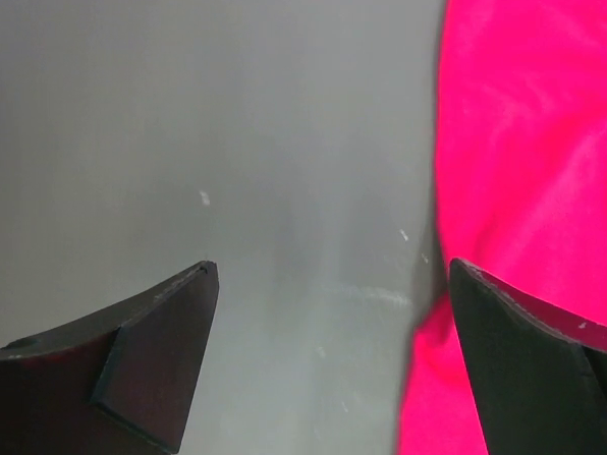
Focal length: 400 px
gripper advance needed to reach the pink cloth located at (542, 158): 12.3 centimeters
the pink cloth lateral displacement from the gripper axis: right 14.2 centimeters
